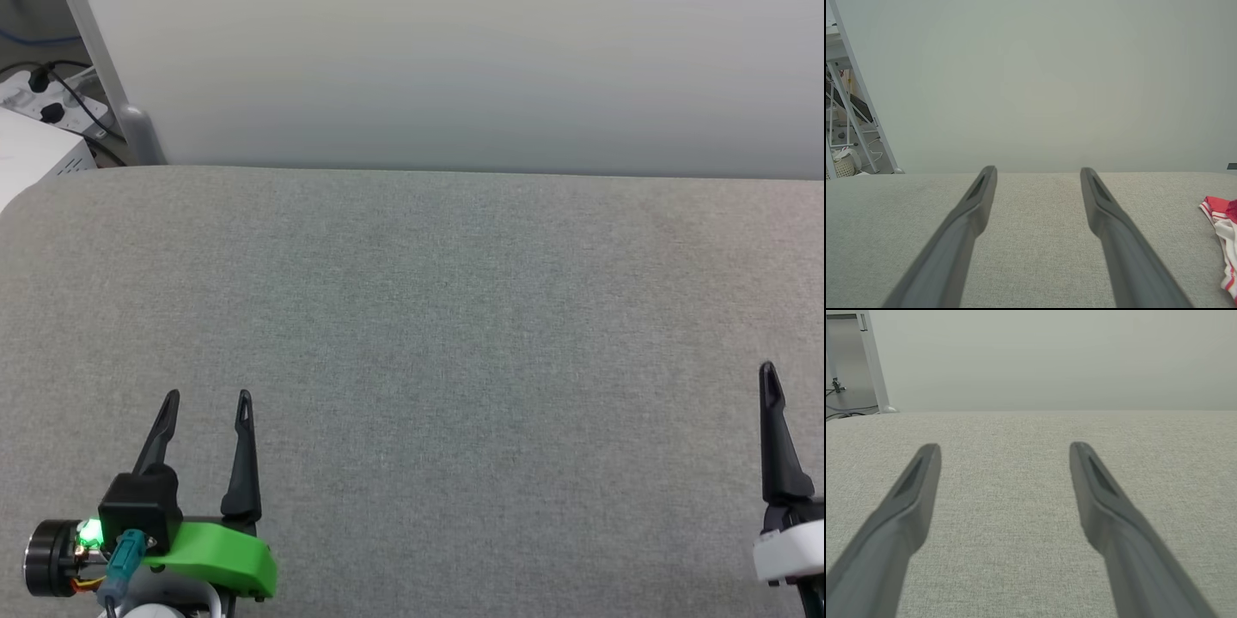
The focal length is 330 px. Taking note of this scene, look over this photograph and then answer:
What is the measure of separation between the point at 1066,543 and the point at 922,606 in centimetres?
10.9

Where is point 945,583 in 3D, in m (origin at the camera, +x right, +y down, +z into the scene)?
(-0.058, 0.080, 0.220)

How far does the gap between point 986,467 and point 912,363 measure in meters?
0.414

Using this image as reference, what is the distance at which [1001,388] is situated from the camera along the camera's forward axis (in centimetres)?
64.9

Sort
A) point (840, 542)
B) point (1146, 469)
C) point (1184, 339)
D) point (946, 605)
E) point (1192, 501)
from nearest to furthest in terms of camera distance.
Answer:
point (946, 605), point (840, 542), point (1192, 501), point (1146, 469), point (1184, 339)

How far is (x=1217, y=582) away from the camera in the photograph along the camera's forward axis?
0.758ft

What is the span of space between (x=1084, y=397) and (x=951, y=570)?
50.8cm

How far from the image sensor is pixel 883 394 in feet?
2.172

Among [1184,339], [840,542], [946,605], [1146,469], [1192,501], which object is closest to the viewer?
[946,605]

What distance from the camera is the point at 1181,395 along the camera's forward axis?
2.153ft

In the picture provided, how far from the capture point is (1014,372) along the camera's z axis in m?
0.628

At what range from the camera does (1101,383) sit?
642 millimetres

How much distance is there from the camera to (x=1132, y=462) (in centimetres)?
33.4

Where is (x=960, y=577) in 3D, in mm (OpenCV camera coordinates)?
(-49, 77, 224)

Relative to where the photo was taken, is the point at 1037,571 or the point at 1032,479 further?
the point at 1032,479

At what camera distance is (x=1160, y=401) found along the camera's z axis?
2.177ft

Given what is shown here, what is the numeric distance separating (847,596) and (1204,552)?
248 millimetres

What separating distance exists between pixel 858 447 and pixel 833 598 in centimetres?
33.8

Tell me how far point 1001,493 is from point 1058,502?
0.163 feet

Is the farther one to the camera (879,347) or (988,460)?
(879,347)

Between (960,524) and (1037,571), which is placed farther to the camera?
(960,524)

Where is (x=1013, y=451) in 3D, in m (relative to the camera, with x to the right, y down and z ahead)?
(-0.019, -0.013, 0.344)

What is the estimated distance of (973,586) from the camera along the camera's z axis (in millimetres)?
219
